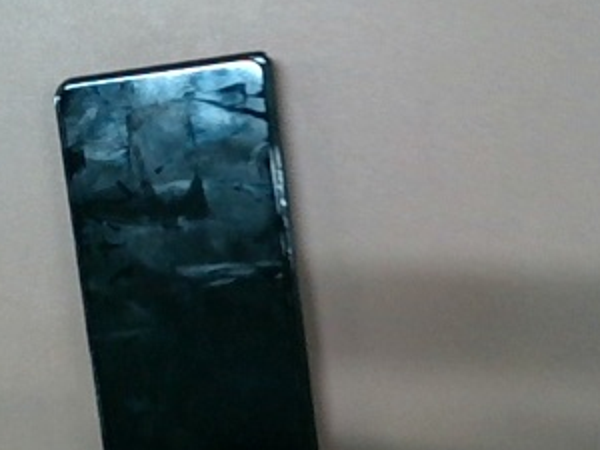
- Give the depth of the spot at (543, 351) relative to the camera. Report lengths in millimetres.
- 259 mm
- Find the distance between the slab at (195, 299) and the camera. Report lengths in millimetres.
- 252 mm
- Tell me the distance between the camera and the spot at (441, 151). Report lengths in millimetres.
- 254 mm
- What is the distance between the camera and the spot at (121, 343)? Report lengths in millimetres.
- 255 mm
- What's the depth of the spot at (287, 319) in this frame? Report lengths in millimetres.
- 251 mm
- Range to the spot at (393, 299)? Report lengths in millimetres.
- 260 mm
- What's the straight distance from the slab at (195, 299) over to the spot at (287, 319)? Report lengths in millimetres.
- 31 mm
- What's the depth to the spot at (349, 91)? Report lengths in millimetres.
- 254 mm
